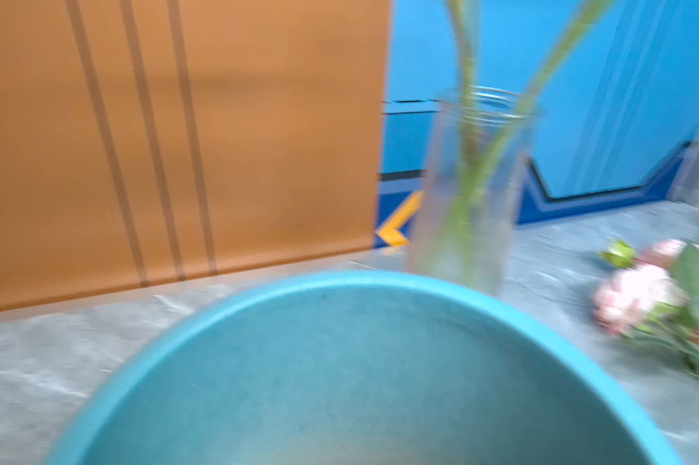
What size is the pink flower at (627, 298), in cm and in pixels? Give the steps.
True size ≈ 7.8 cm
Edge pixels: (594, 316), (669, 276)
Size in pixels = √((669 - 594)² + (316 - 276)²) = 85 px
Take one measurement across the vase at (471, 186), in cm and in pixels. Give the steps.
True size ≈ 7.1 cm
Edge pixels: (422, 176), (518, 197)
Size in pixels = √((518 - 422)² + (197 - 176)²) = 98 px
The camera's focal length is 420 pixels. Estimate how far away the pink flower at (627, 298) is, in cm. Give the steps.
Distance from the camera = focal length · true size / size in pixels = 420 · 7.8 / 85 = 38.5 cm
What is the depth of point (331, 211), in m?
0.501
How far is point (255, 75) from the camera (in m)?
0.394
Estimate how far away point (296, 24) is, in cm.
38.5
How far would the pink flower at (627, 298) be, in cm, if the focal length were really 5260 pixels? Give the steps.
Distance from the camera = focal length · true size / size in pixels = 5260 · 7.8 / 85 = 482.7 cm
